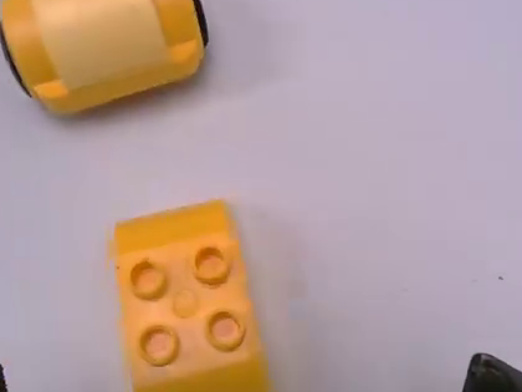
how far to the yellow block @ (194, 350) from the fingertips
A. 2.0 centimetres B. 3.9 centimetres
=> A
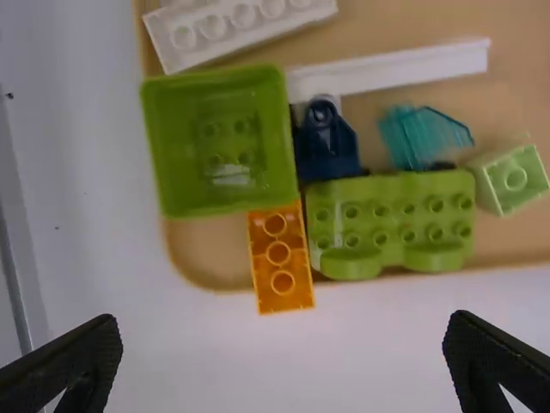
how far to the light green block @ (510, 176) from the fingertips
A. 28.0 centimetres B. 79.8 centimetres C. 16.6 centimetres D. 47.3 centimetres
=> C
